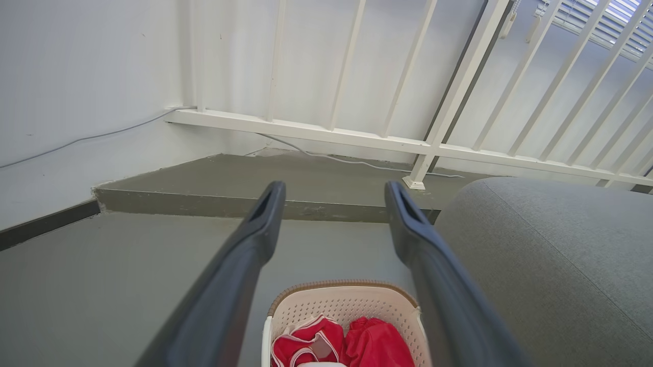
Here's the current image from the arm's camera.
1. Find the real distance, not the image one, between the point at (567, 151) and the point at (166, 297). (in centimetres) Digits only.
162.0
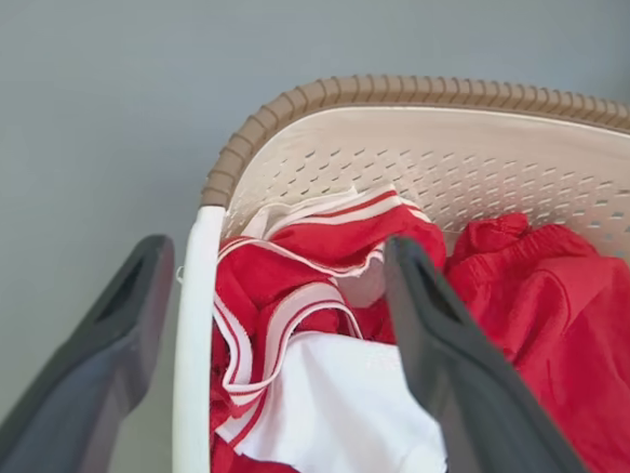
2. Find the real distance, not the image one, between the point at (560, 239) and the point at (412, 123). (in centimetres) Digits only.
12.5
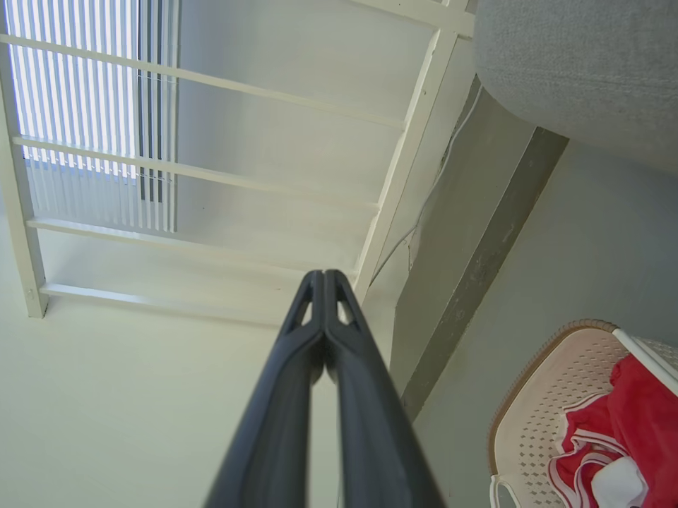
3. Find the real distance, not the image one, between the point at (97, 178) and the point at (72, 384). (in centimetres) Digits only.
55.7
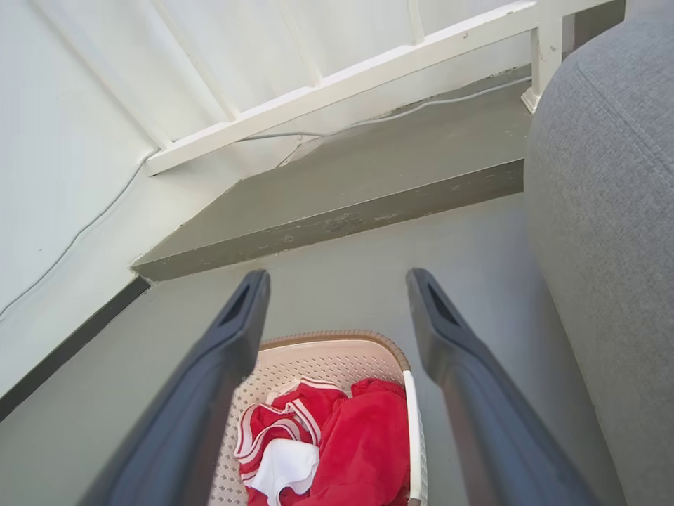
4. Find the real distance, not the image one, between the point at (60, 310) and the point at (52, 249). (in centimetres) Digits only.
16.4
